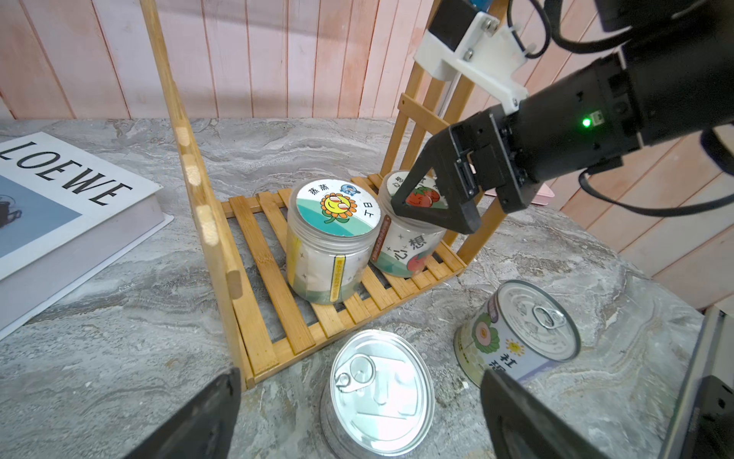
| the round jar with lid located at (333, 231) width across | 2.8 in |
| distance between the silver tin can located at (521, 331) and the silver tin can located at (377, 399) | 5.1 in |
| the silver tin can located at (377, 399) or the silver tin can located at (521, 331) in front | the silver tin can located at (377, 399) |
